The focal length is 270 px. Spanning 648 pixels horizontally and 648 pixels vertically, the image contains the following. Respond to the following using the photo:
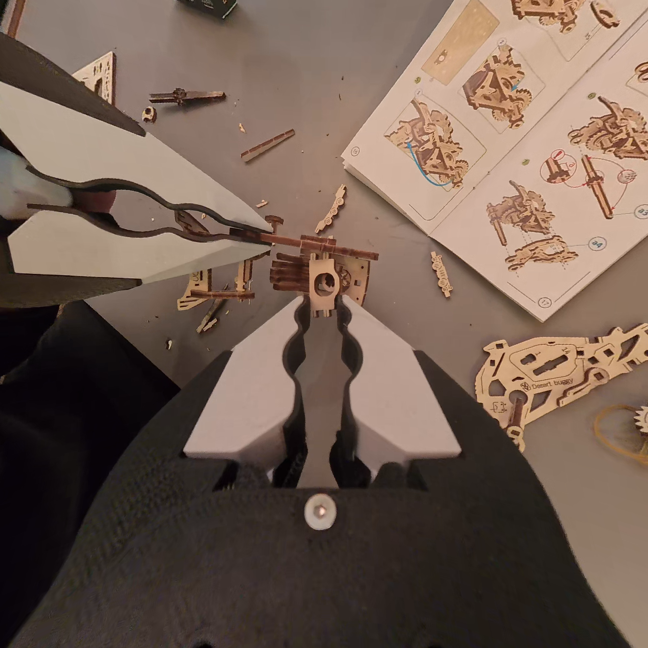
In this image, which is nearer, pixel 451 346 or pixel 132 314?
pixel 451 346

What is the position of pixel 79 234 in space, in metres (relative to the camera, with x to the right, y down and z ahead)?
(-0.097, -0.036, 0.108)

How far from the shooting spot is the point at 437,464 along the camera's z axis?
0.061m

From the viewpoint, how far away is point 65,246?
0.107 meters

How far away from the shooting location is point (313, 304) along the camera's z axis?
15.0 centimetres

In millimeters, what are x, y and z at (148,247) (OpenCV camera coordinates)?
(-77, -34, 119)

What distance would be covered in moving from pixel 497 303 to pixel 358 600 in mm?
178

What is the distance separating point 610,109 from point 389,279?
15.0 cm

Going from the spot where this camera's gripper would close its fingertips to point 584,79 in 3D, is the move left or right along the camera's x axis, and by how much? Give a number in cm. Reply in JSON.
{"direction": "right", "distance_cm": 15.1}

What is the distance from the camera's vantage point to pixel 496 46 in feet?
0.537

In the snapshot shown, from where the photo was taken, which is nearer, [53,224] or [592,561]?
[53,224]

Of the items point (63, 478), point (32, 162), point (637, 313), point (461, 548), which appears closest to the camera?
point (461, 548)

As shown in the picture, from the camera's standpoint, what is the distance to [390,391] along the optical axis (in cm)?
7.9

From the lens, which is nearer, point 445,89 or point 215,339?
point 445,89

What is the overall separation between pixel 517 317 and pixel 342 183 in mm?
158

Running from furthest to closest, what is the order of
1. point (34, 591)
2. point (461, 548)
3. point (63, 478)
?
point (63, 478) → point (34, 591) → point (461, 548)

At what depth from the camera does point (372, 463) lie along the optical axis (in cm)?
7.2

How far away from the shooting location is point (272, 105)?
243 mm

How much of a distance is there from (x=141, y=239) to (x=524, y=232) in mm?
207

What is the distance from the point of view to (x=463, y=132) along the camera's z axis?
0.571 feet

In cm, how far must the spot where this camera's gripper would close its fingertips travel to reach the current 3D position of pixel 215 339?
14.9

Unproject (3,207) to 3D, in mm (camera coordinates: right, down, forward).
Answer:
(-127, -46, 107)

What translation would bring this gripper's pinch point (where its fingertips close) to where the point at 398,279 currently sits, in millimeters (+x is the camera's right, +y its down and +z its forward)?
(53, -17, 45)

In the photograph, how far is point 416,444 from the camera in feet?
0.213

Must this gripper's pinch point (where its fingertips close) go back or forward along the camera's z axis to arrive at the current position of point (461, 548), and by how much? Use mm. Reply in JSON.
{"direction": "back", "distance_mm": 107}

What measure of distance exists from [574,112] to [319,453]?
0.276m
